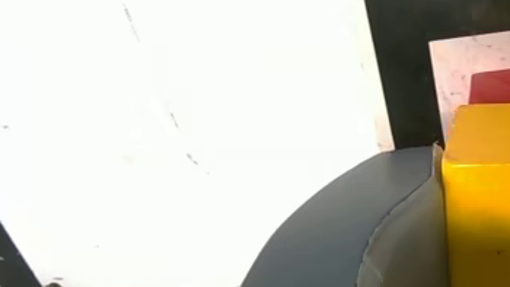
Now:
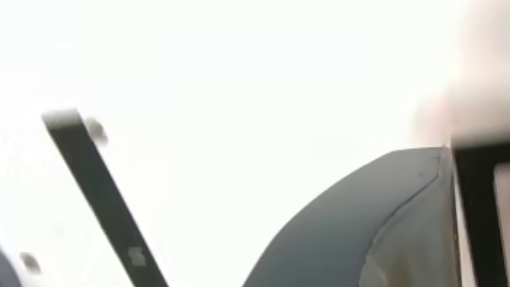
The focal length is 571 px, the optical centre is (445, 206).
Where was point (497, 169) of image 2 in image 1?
[434, 37]
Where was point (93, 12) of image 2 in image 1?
out of view
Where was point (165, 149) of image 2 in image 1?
out of view
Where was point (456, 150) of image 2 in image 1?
[373, 5]
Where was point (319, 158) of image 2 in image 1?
[175, 14]
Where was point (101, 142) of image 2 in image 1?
out of view
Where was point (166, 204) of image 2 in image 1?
out of view
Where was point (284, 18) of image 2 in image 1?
out of view
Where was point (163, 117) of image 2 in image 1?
out of view
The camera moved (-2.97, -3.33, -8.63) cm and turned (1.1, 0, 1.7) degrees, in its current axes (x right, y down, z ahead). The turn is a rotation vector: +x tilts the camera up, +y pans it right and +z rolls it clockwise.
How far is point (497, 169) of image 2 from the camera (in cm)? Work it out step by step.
Same point in image 1: (434, 37)
Lens distortion: small
With the camera's turn undone = (434, 37) rotated by (-1.1, 0, -1.7) degrees = (429, 49)
Shift in y = 49 - 169 = -120 px
Pixels from centre = 49 - 206 = -157 px
Depth = (focal length * move down - pixels from centre * move ahead) / shift = (571 * (-3.33) - (-157) * (-8.63)) / (-120) = (-1901.43 - 1354.91) / (-120) = -3256.34 / (-120) = 27.1 cm
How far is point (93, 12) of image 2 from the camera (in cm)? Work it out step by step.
Same point in image 1: out of view, so can't triangulate
Estimated depth ≈ 24.3 cm
